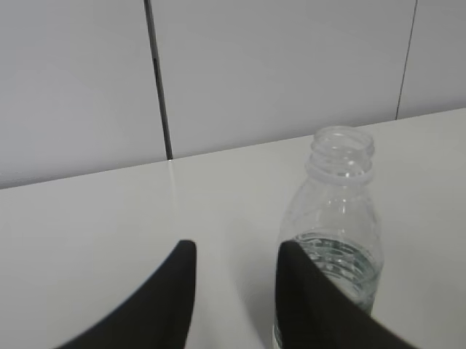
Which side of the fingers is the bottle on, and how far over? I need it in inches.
right by 1.9
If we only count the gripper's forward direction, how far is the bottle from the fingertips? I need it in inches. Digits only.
2.5
